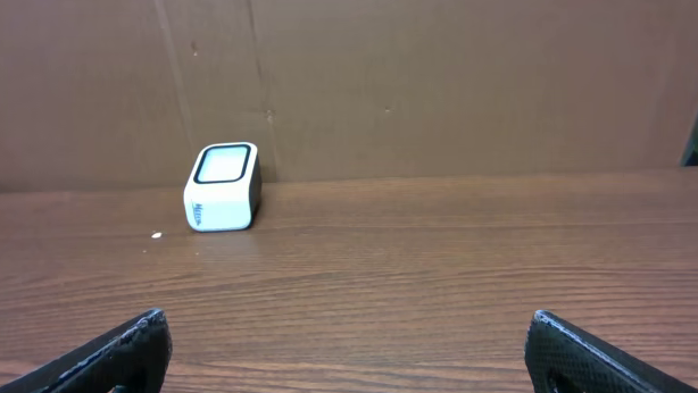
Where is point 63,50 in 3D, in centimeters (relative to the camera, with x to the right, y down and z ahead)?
(-45.7, -23.3, 57.8)

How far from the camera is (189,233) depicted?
50.8 centimetres

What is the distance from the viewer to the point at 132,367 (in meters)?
0.08

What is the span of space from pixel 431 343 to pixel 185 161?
53.1 cm

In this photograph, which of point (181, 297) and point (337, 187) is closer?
point (181, 297)

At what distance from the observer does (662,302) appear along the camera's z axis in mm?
340

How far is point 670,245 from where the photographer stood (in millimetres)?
415

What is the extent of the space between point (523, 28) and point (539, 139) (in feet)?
0.57

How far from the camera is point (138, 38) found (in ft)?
1.85

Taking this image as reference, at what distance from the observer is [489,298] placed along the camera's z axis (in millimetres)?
359

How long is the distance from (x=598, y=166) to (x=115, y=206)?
812 mm

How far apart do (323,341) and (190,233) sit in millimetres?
281

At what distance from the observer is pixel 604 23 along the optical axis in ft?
1.71

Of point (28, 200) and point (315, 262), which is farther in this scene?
point (28, 200)

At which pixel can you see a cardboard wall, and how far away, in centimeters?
(441, 84), 57.2 centimeters

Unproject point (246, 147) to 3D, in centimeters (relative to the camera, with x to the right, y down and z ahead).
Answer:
(-15.5, -7.4, 55.3)

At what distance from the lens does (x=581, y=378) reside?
0.243 feet

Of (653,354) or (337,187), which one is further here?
(337,187)
